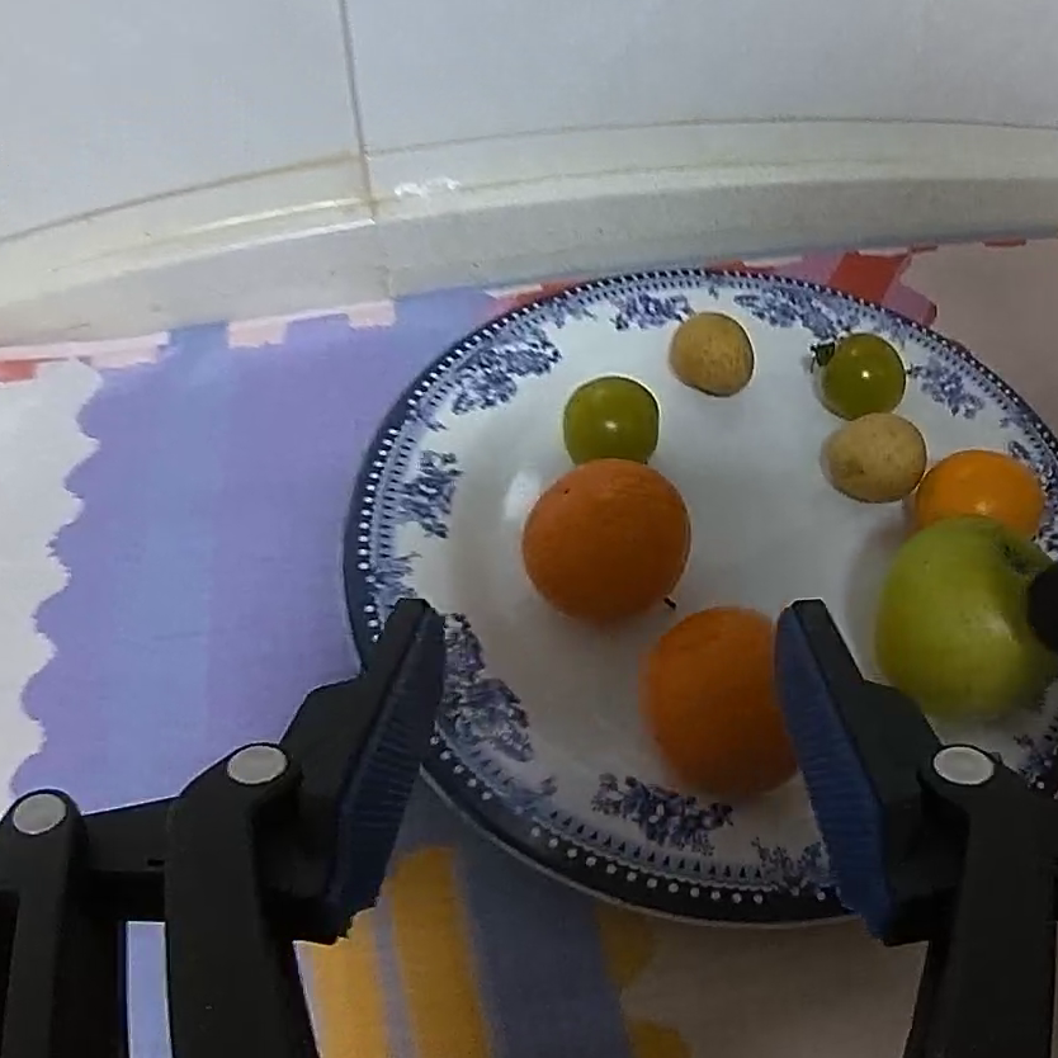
In this photo, with respect to the larger orange located at (607, 533), does the green apple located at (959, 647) appear left or right?
Answer:
right
Does the green apple appear to the left or to the right of the blue-patterned white plate located at (543, 751) in the frame?
Answer:
right
Up or down in the image: which way must the larger orange located at (607, 533) move to reach the blue-patterned white plate located at (543, 751)?
Answer:
down
Would you say the larger orange located at (607, 533) is wider than 0.03m?
Answer:
yes
